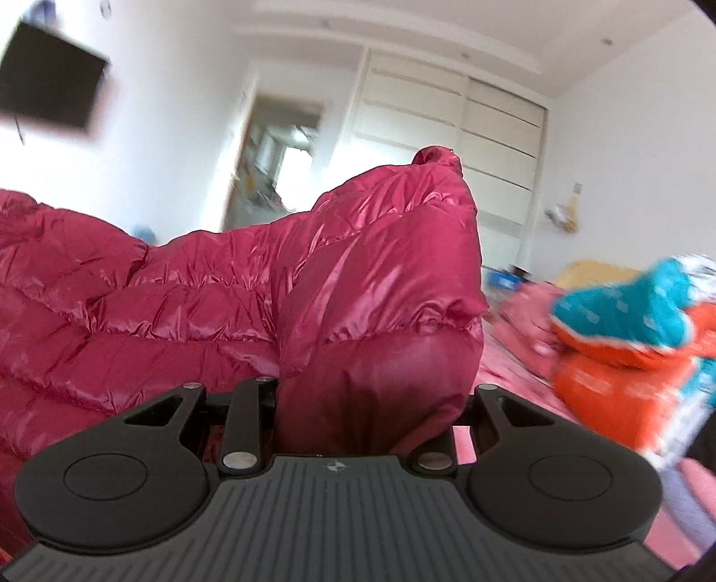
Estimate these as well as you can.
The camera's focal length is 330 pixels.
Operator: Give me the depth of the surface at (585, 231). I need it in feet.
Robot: 5.6 feet
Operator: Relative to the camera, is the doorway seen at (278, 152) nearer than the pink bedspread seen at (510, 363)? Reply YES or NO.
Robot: NO
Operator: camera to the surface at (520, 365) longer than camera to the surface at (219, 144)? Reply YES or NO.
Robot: NO
